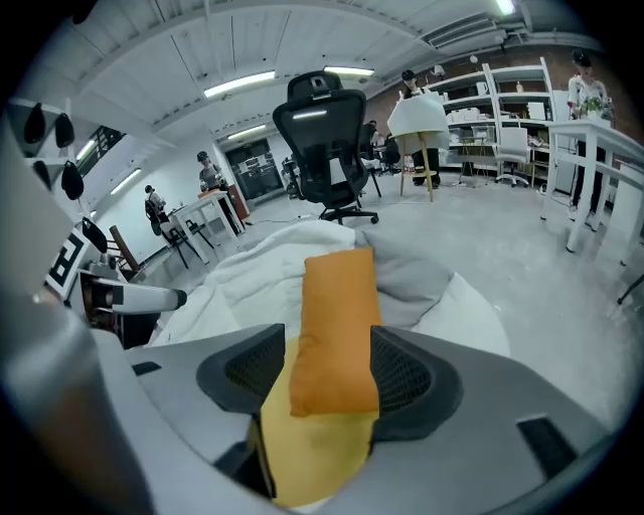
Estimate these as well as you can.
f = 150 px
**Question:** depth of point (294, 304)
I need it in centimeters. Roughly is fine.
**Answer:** 41 centimeters.

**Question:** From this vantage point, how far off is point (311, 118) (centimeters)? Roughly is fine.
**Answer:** 65 centimeters.

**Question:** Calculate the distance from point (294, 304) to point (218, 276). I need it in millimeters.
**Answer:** 288 millimeters.

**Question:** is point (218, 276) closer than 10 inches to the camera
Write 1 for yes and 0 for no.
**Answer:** 0

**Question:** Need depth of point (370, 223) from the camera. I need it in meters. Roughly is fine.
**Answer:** 1.30 meters.

